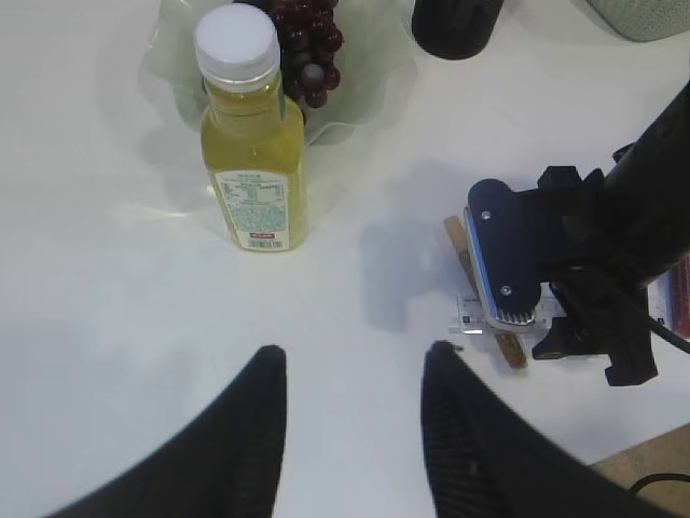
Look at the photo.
What's the range from the camera to the surface at (588, 457)?
=> 37.6 centimetres
What's the range from the camera to the surface at (94, 120)?
=> 47.0 centimetres
What's the range from the camera to the surface at (534, 464)?
=> 7.4 centimetres
What's the range from the camera to the surface at (336, 100)?
=> 47.2 centimetres
What's the range from the camera to the surface at (267, 423)?
=> 9.6 centimetres
What's the range from the camera to the surface at (339, 445)?
=> 37.0 centimetres
From the camera, how far is the surface at (668, 95)?
=> 51.6 centimetres
Can you measure the surface at (534, 464) to the surface at (588, 457)?
=> 35.7 centimetres
